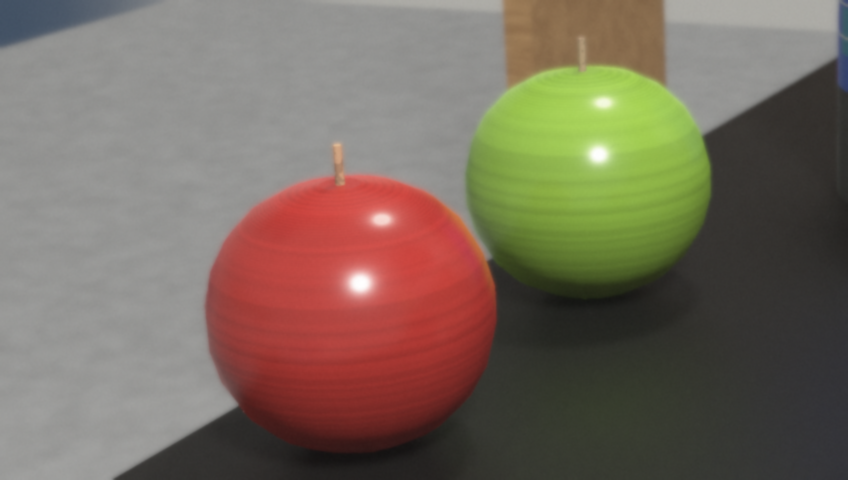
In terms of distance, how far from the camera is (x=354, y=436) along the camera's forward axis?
17.35 inches

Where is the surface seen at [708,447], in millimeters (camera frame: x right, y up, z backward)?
(71, -52, -454)

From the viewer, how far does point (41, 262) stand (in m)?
3.577

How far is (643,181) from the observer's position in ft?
1.726

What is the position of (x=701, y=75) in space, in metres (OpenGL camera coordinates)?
(0.727, 0.431, -4.737)

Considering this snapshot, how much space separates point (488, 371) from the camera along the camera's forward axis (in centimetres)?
51.1

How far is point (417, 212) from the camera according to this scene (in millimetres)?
444

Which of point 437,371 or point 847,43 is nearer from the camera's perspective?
point 437,371

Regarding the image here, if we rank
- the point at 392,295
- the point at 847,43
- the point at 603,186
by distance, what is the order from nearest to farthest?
1. the point at 392,295
2. the point at 603,186
3. the point at 847,43

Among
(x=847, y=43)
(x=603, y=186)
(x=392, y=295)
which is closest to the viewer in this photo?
(x=392, y=295)

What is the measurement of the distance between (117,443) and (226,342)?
2.322 m

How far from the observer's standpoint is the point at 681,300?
55.5cm

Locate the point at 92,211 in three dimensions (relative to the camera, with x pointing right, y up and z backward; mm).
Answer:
(-714, 61, -3895)

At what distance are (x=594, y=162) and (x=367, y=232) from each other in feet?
0.366

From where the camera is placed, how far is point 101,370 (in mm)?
3000

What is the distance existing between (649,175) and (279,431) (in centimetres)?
14.5

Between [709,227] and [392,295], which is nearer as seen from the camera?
[392,295]

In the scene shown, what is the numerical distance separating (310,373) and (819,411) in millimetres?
136

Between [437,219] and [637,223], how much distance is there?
100 millimetres

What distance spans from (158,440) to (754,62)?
8.544 ft

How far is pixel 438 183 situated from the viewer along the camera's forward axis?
3.930 meters

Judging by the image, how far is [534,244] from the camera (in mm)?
534
